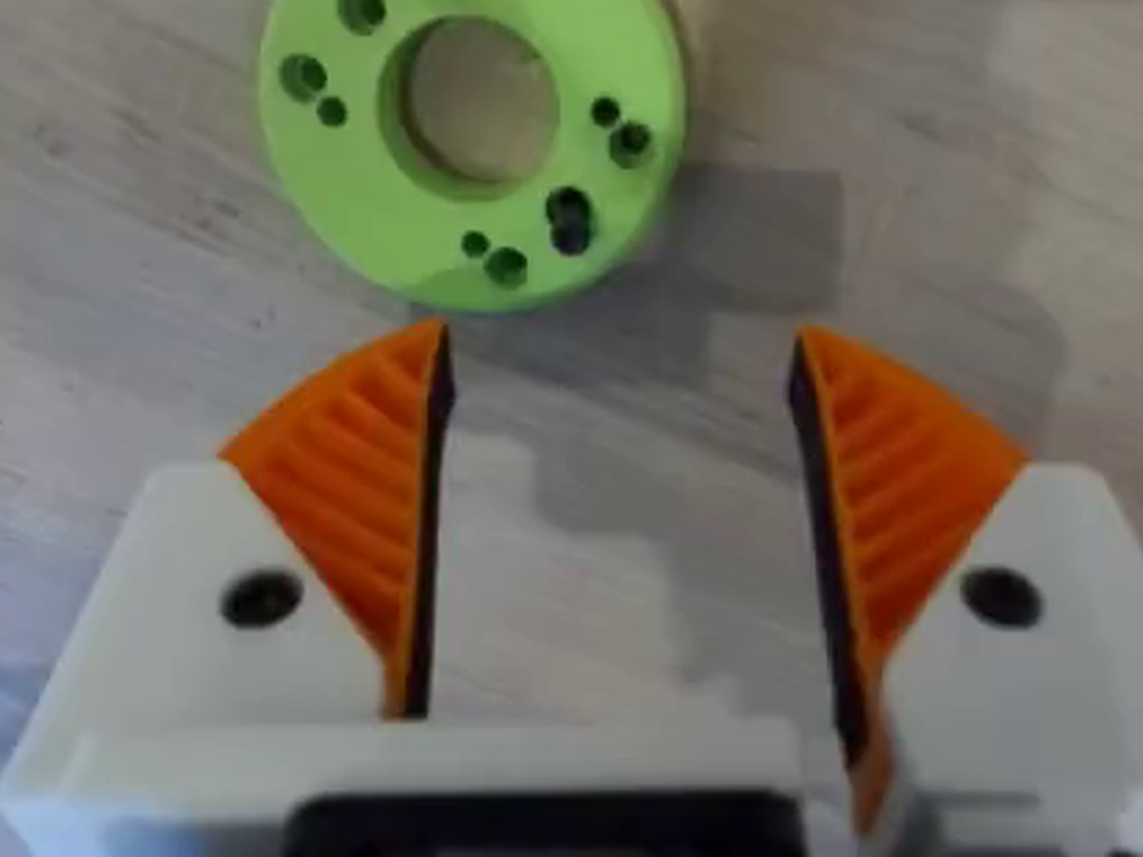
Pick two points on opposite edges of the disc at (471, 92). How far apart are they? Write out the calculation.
Physical span ≈ 9.1 cm
Opposite edges: (256, 92), (686, 92)
Apparent span = 686 − 256 = 430 px
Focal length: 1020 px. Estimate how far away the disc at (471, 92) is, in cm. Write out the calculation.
Depth = focal length × physical span / apparent span = 1020 × 9.1 / 430 = 21.6 cm
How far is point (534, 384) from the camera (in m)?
0.26
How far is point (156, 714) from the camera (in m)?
0.10
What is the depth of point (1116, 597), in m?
0.12
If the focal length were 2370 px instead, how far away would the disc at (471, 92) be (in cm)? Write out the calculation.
Depth = focal length × physical span / apparent span = 2370 × 9.1 / 430 = 50.2 cm
